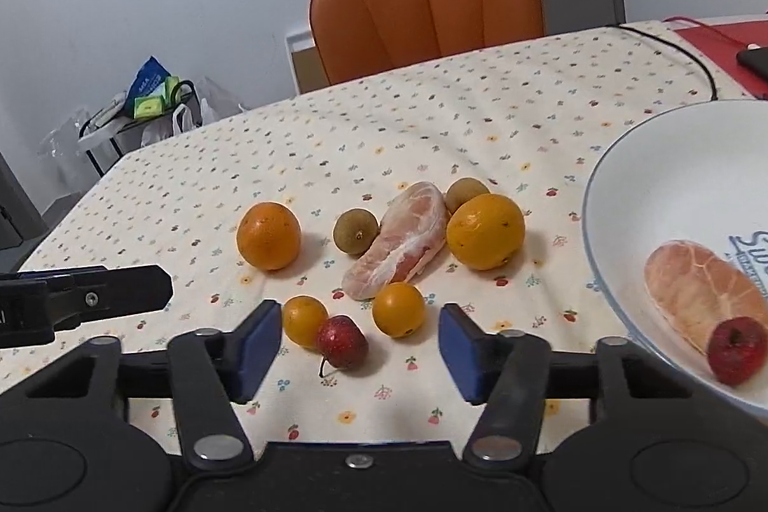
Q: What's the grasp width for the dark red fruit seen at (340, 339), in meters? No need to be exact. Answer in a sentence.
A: The physical width of the dark red fruit seen at (340, 339) comes out to 0.03 metres.
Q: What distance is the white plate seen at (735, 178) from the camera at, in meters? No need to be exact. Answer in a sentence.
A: Relative to the camera, the white plate seen at (735, 178) sits at a depth of 0.20 metres.
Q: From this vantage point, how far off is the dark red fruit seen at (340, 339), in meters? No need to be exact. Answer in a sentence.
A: The range from the camera to the dark red fruit seen at (340, 339) is 0.21 metres.
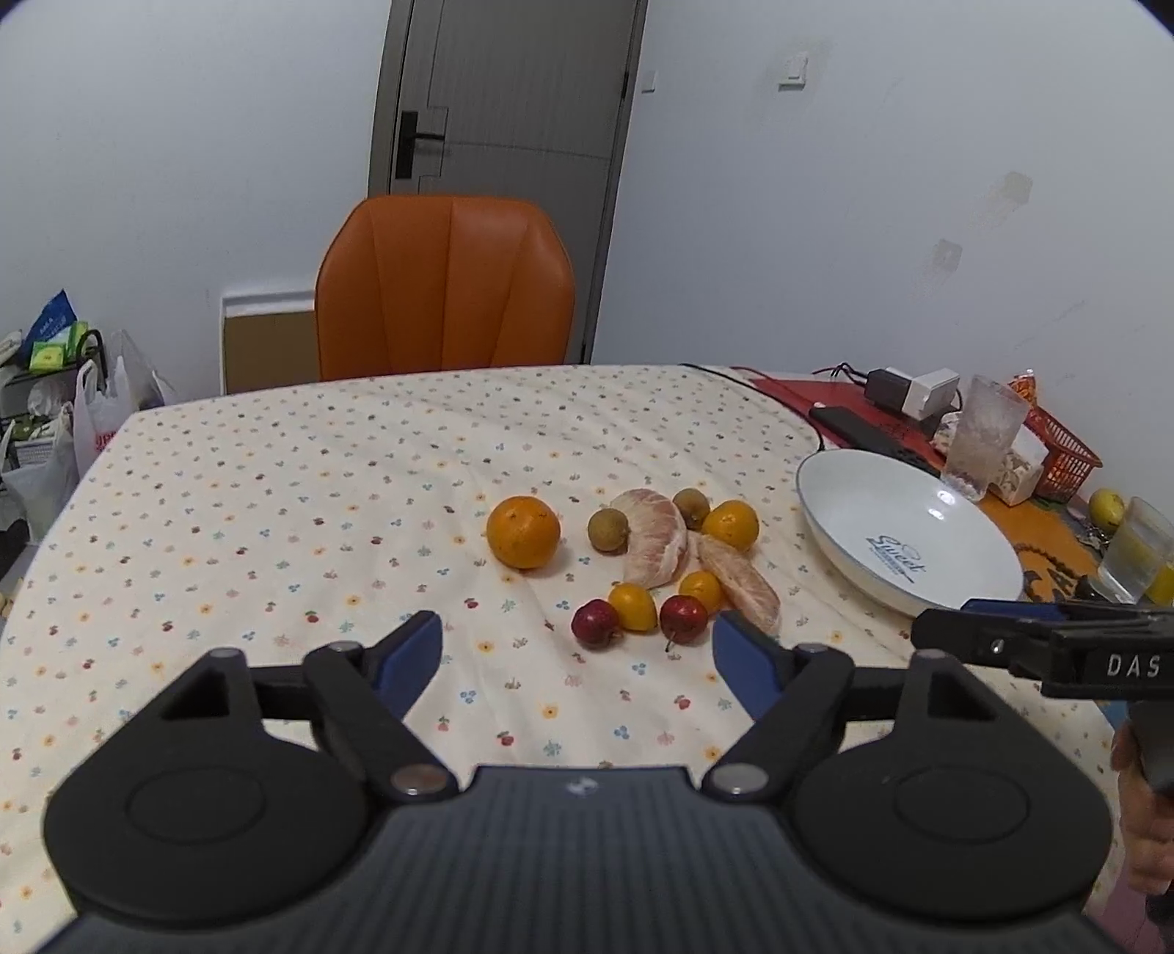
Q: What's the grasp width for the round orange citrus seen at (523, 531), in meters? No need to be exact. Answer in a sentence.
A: The physical width of the round orange citrus seen at (523, 531) comes out to 0.04 metres.
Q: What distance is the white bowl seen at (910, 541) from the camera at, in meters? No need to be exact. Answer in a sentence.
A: Relative to the camera, the white bowl seen at (910, 541) sits at a depth of 0.39 metres.
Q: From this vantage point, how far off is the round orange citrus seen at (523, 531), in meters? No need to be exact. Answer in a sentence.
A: The range from the camera to the round orange citrus seen at (523, 531) is 0.30 metres.
